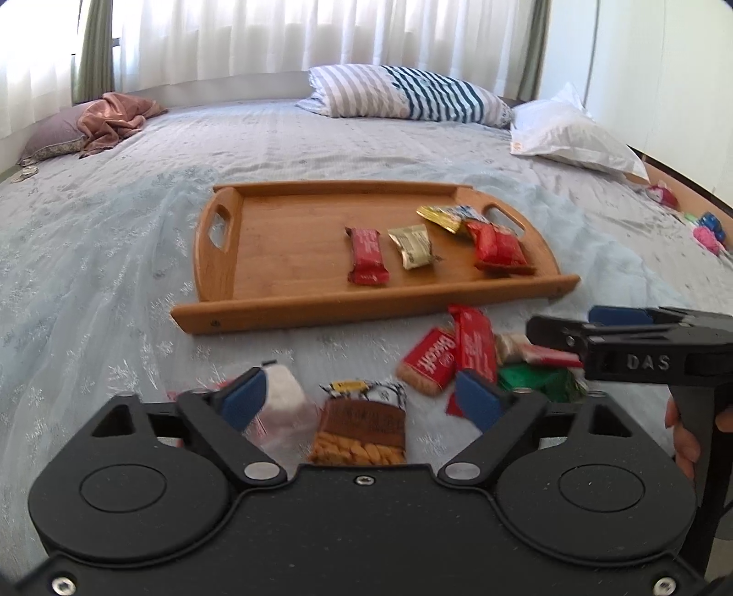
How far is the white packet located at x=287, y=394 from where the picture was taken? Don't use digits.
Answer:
One hundred eighty-five millimetres
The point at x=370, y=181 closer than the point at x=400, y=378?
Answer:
No
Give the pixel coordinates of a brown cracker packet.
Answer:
x=362, y=431
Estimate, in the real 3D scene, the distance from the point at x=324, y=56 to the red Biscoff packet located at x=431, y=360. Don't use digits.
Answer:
One thousand six hundred sixty-four millimetres
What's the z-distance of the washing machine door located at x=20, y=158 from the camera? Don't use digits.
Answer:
Not visible
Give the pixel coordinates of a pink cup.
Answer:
No pink cup visible
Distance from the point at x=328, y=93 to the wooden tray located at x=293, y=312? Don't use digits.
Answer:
One thousand one hundred thirteen millimetres
